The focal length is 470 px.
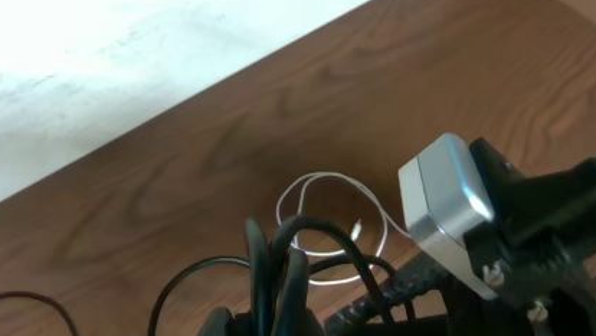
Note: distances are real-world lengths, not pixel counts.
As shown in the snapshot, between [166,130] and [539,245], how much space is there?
0.529 metres

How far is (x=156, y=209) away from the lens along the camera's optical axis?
1.765 ft

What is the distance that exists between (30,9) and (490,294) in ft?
1.348

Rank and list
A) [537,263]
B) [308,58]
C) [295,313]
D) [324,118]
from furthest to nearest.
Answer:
[308,58]
[324,118]
[537,263]
[295,313]

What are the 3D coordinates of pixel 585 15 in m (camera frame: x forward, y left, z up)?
(0.834, -0.490, 0.262)

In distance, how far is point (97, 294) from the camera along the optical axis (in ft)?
1.570

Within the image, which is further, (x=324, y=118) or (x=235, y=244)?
(x=324, y=118)

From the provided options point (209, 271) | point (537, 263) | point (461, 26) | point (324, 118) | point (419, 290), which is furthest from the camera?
point (461, 26)

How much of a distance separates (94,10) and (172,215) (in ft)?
0.774

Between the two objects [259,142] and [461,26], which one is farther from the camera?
[461,26]

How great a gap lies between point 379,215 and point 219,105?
0.834 ft

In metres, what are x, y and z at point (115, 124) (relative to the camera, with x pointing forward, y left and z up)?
(0.565, 0.227, 0.054)

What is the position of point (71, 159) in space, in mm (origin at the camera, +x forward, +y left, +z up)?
(550, 277, 11)

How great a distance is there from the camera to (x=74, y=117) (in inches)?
19.93

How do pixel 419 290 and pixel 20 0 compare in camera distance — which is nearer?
pixel 419 290

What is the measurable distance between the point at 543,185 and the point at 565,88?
2.260 feet

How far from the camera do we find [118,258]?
1.647ft

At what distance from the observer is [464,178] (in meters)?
0.141

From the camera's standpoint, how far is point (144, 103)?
57.4 cm

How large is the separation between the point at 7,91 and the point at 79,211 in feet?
0.526

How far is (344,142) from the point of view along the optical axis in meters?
0.626

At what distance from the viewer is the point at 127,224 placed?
52.4 centimetres

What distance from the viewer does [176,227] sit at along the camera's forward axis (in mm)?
531
